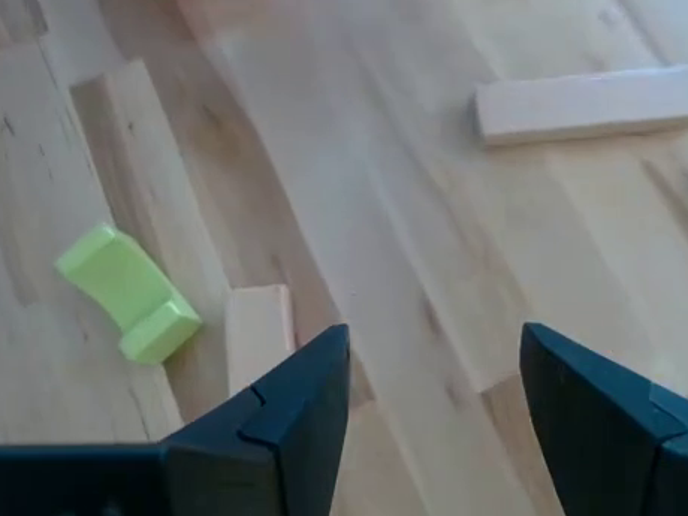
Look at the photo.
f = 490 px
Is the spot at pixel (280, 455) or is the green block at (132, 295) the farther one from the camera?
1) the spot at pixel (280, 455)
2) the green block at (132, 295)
2
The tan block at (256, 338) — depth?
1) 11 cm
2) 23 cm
2
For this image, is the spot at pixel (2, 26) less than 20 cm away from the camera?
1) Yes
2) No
2
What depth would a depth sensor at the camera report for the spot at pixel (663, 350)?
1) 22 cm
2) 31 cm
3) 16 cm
1
